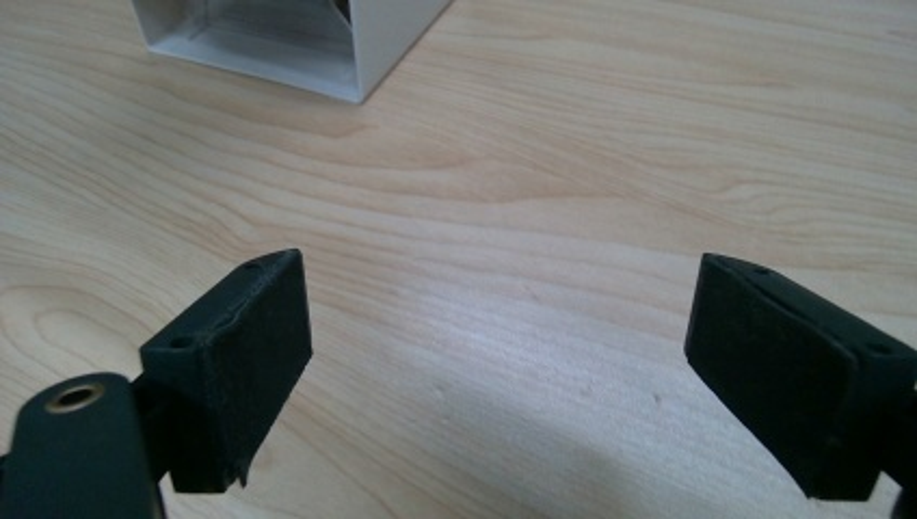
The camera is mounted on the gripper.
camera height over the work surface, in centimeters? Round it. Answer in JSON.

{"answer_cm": 14}

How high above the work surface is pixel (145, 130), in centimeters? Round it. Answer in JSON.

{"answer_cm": 0}

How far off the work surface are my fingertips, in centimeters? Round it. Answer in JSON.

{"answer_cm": 4}

